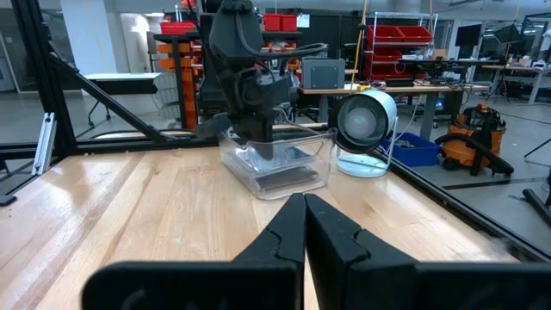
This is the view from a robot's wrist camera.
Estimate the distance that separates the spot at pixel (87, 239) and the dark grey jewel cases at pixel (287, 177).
0.31 m.
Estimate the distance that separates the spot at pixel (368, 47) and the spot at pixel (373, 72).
0.31 m.
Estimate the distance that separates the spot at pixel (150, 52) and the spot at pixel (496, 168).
4.56 m.
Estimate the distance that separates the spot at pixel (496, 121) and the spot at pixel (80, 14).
5.17 m.
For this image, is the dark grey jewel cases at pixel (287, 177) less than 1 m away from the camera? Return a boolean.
True
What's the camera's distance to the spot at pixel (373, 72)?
3.48 m.
